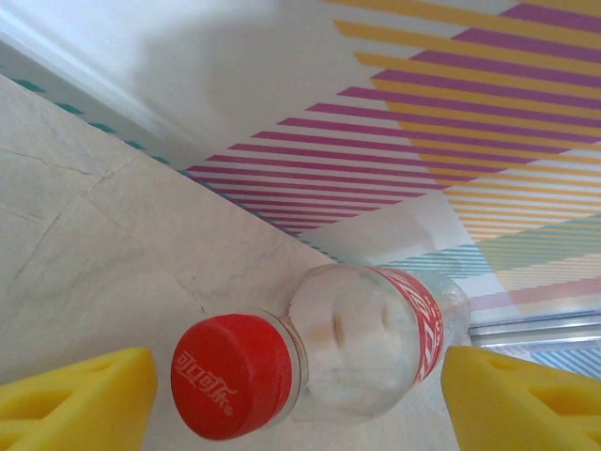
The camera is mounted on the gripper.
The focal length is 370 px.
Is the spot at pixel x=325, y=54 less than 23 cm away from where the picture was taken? yes
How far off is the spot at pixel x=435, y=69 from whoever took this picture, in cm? about 11.5 cm
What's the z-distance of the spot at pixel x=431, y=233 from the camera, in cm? about 23.4 cm
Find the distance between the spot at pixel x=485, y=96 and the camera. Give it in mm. about 126 mm
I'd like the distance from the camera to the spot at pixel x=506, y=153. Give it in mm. about 158 mm
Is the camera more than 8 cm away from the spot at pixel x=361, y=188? yes
